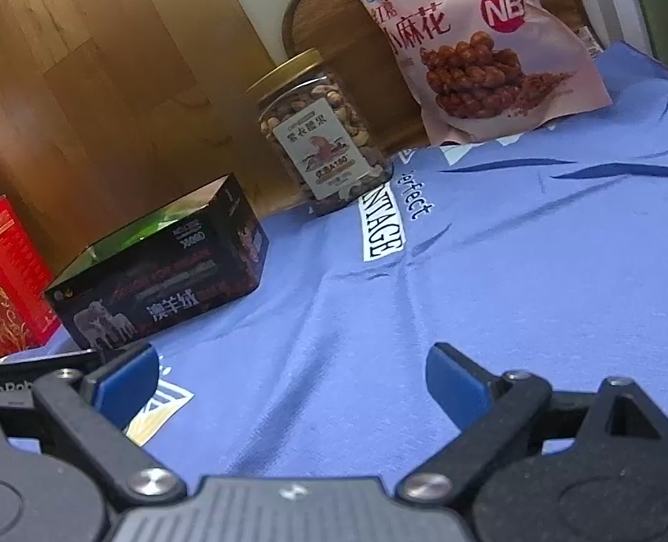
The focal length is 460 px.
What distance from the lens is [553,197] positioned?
282 mm

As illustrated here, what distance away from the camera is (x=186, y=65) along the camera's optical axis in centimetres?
47.2

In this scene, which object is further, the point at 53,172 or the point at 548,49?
the point at 53,172

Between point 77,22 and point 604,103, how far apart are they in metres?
0.567

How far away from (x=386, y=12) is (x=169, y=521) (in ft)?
1.528

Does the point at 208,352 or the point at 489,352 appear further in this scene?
the point at 208,352

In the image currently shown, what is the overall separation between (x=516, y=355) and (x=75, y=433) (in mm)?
189

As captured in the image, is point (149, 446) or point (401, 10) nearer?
point (149, 446)

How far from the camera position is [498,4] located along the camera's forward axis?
32.2 cm

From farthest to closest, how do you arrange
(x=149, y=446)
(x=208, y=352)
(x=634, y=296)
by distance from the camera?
(x=208, y=352) → (x=149, y=446) → (x=634, y=296)

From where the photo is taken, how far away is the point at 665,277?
0.623 ft

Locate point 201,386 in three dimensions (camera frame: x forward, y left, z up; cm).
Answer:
(29.2, 8.6, -7.7)

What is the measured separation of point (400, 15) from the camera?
1.289ft

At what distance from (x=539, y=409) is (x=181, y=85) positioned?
0.516 m

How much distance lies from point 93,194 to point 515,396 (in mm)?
594

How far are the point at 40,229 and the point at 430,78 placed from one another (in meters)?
0.549

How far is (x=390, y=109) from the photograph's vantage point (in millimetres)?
504

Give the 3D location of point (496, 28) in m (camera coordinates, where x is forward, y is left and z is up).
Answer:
(0.335, -0.141, 0.199)

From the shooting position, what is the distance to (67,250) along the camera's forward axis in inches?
23.02

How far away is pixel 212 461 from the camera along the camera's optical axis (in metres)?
0.228

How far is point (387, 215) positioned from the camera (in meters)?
0.378

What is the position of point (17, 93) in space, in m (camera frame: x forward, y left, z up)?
(0.469, 0.407, 0.227)

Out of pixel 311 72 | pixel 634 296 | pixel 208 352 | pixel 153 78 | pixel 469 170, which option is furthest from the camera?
pixel 153 78
